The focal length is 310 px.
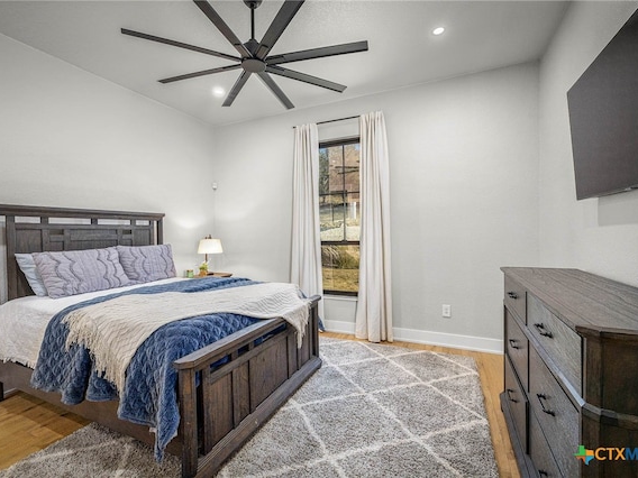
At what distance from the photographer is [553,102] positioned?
103 inches

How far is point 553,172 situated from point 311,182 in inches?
94.9

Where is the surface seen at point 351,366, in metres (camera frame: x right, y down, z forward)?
(0.29, 1.17, 2.87)

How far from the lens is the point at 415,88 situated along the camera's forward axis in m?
3.49

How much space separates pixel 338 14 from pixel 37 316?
9.89ft

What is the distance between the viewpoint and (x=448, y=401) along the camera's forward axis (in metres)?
2.27

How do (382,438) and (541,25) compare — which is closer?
(382,438)

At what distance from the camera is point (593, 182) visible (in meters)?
1.71

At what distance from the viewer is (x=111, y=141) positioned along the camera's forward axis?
3.30 m

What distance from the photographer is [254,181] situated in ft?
14.5

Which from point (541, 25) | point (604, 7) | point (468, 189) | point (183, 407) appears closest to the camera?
point (183, 407)

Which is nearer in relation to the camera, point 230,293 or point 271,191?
point 230,293

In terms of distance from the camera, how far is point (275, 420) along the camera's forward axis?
204 centimetres

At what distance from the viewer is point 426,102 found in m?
3.44

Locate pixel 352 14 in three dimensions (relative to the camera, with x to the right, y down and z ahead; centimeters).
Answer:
(24, -168, 234)

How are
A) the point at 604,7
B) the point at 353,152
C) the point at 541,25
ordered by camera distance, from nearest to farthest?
the point at 604,7
the point at 541,25
the point at 353,152

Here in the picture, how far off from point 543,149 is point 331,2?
2.25m

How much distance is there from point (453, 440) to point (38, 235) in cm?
347

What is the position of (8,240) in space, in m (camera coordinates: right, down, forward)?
(-2.44, 0.01, 2.38)

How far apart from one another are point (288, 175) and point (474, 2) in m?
2.61

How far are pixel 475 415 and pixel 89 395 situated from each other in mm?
2345

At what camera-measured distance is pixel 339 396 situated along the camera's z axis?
2337 millimetres

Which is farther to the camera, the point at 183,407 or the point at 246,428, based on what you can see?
the point at 246,428
